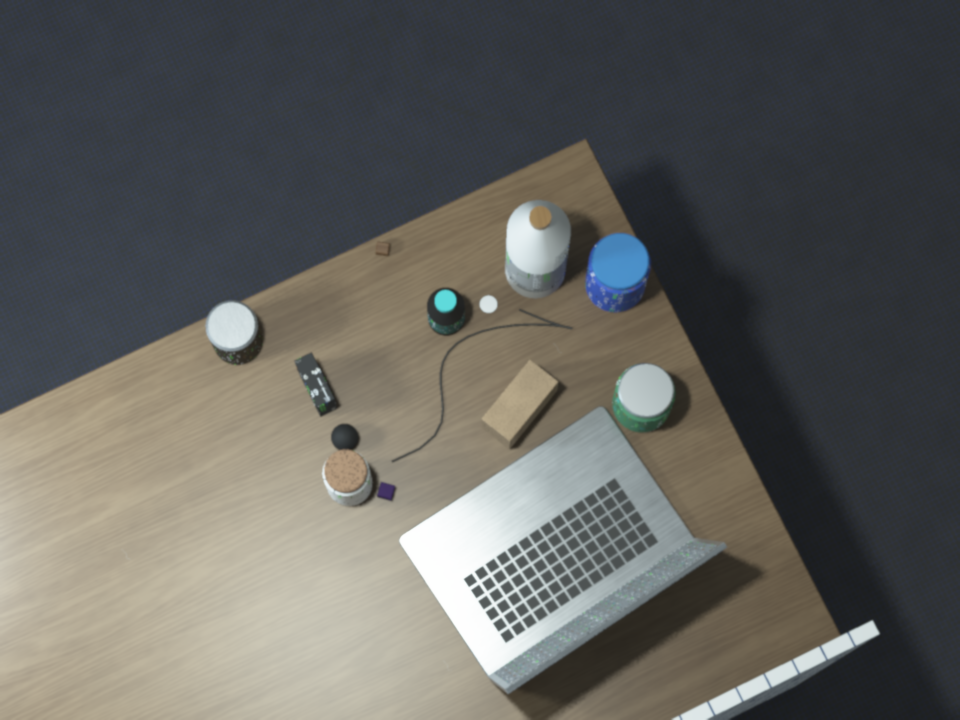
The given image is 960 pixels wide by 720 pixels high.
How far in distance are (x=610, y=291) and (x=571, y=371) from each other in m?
0.167

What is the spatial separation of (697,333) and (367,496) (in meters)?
1.009

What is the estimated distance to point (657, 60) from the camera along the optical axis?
4.718 metres

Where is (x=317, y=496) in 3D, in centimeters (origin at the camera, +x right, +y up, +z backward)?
(-23.5, -19.7, -381.6)

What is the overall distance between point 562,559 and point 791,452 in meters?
0.907

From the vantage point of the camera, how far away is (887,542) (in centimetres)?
455.0

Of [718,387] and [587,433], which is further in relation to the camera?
[718,387]

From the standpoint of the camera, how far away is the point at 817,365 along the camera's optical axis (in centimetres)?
461.0

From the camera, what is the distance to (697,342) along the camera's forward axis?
15.150 ft

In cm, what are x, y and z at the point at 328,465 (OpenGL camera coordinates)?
(-21.2, -14.8, -369.7)

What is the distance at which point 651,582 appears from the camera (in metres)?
3.633

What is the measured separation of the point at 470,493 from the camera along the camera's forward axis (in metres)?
3.805

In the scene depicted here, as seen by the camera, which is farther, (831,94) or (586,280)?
(831,94)

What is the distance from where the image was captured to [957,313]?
15.185ft

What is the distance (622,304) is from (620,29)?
41.32 inches

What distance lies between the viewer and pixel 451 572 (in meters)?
3.783

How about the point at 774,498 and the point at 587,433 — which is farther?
the point at 774,498
